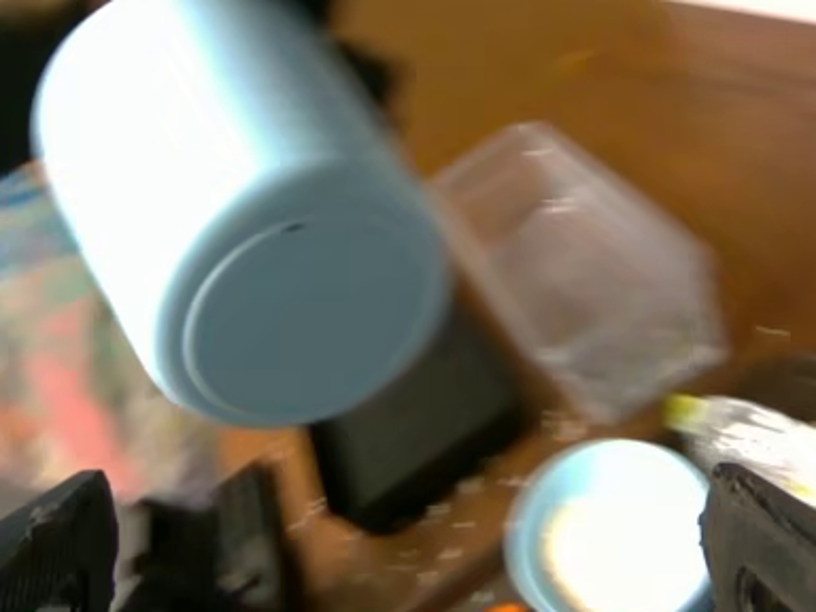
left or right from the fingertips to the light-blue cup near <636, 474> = right
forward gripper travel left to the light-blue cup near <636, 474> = 27 centimeters
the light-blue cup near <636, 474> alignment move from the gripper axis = right: 14 centimeters and down: 22 centimeters
